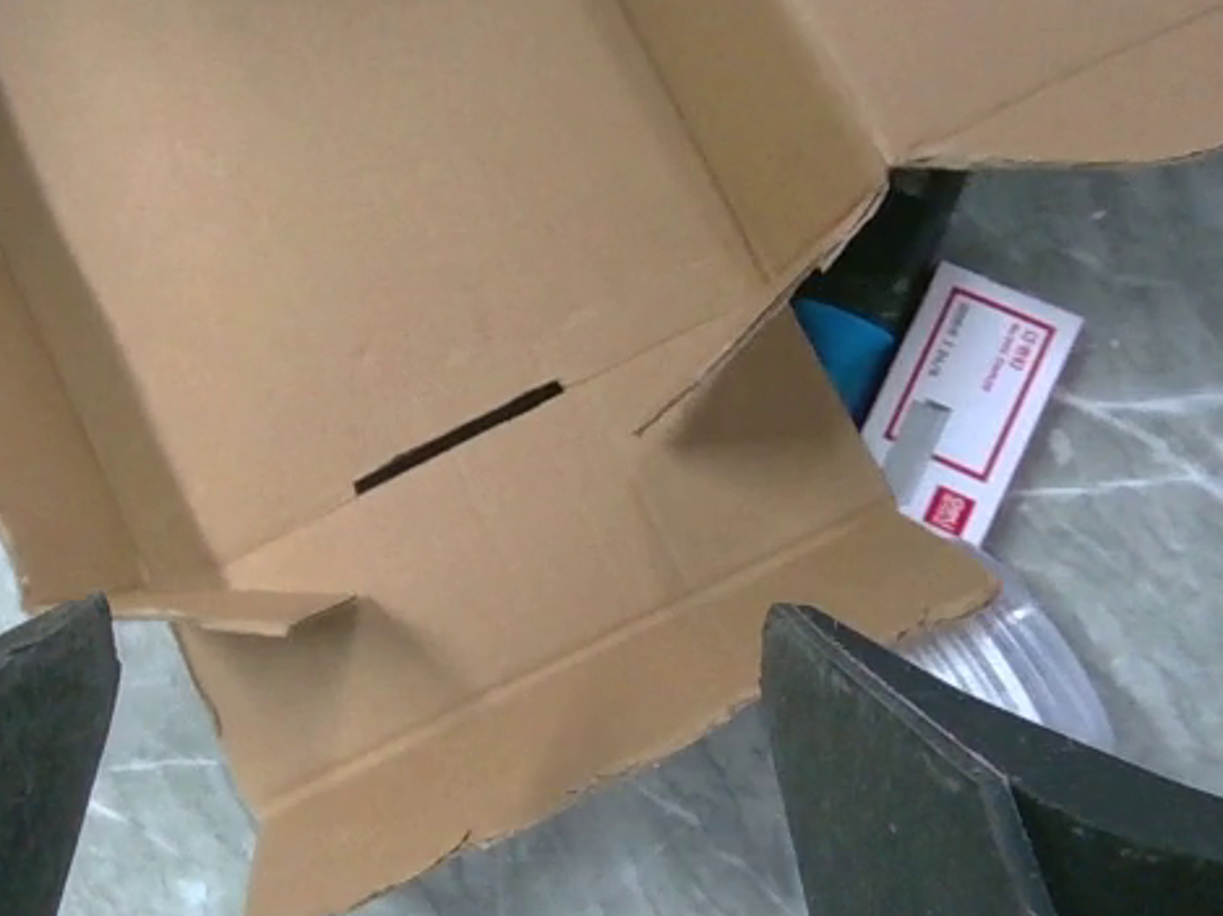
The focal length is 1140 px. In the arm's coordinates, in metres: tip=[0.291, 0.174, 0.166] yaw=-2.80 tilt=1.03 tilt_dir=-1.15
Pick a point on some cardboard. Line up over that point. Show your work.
Cardboard: pixel (358, 163)
Where the gripper would land: (539, 649)
Gap right in the picture ≈ -0.046 m
Gap up in the picture ≈ 0.128 m
Picture right, in the arm's axes = (cos(yaw), sin(yaw)) = (cos(-2.80), sin(-2.80)) = (-0.942, -0.335)
Picture up, in the arm's axes = (-sin(yaw), cos(yaw)) = (0.335, -0.942)
Move = gap right × picture right + gap up × picture up = -0.046 × (-0.942, -0.335) + 0.128 × (0.335, -0.942) = (0.086, -0.105) m
Goal = tip + move = (0.291, 0.174) + (0.086, -0.105) = (0.377, 0.069) m
Distance to move = √(0.086² + (-0.105)²) = 0.136 m
Lined up to begin with (within 0.02 m)? 0.136 ≥ 0.02, so no
